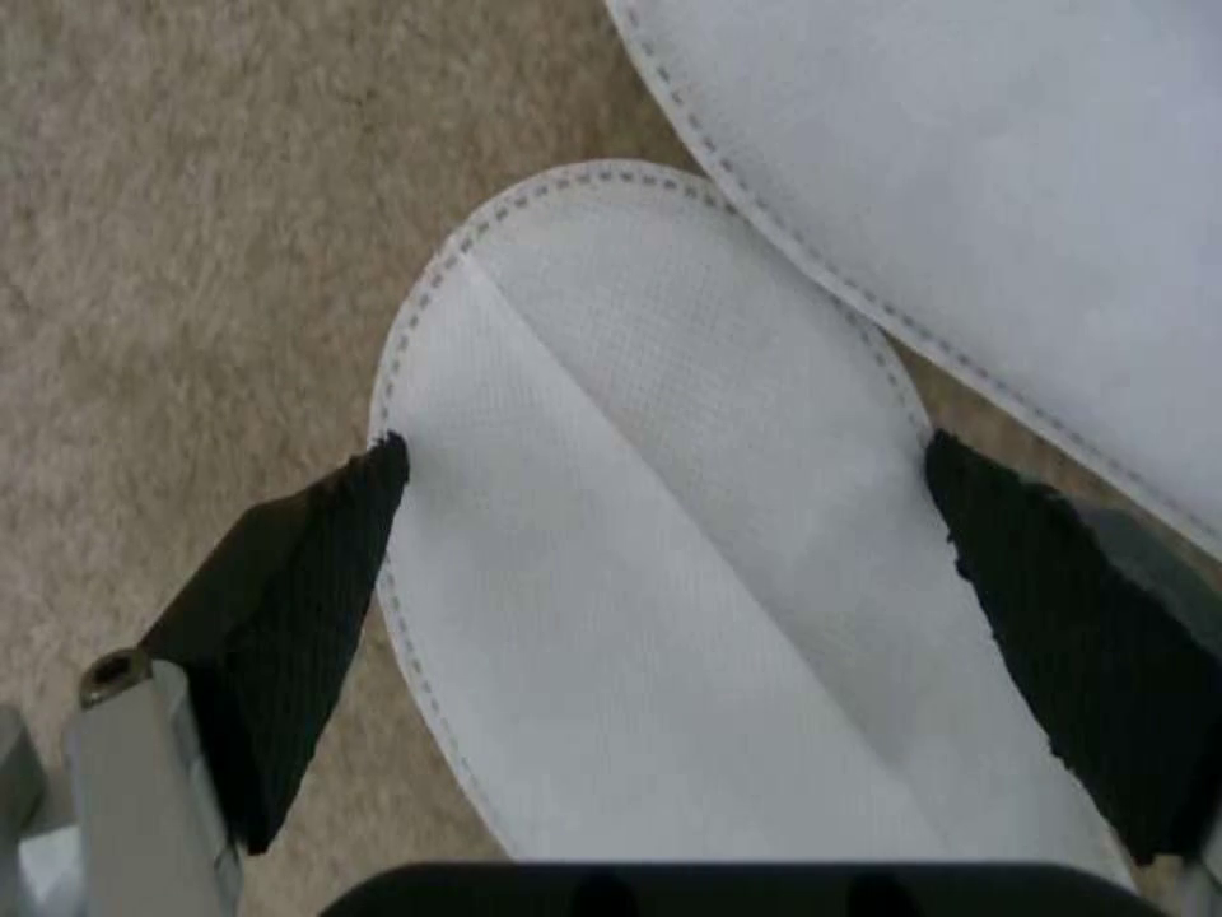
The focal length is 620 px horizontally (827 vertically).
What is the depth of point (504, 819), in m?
0.14
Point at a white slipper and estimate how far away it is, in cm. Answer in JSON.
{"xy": [689, 632], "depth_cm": 13.1}
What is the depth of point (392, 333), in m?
0.13
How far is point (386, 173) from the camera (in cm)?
12.1
